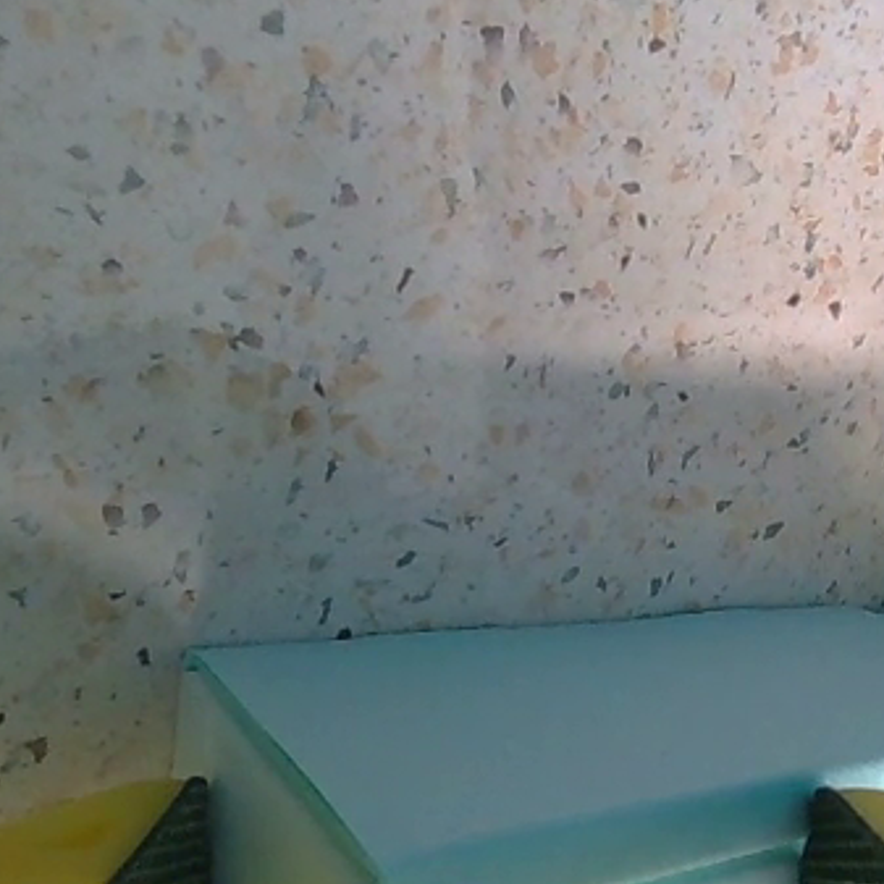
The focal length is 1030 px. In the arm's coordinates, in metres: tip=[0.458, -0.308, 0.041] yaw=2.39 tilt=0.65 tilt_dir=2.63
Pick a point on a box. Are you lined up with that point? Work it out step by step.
Box: at (633, 741)
Where the gripper would land if lowered straight down: (517, 835)
Gap right in the picture ~ 0.012 m
Gap up in the picture ~ 0.007 m
Picture right, in the arm's axes = (cos(yaw), sin(yaw)) = (cos(2.39), sin(2.39)) = (-0.731, 0.683)
Picture up, in the arm's axes = (-sin(yaw), cos(yaw)) = (-0.683, -0.731)
Move = gap right * picture right + gap up * picture up = 0.012 * (-0.731, 0.683) + 0.007 * (-0.683, -0.731) = (-0.014, 0.003) m
Goal = tip + move = (0.458, -0.308) + (-0.014, 0.003) = (0.444, -0.305) m
Distance to move = sqrt((-0.014)**2 + 0.003**2) = 0.014 m
Lined up (within 0.02 m)? 0.014 < 0.02, so yes
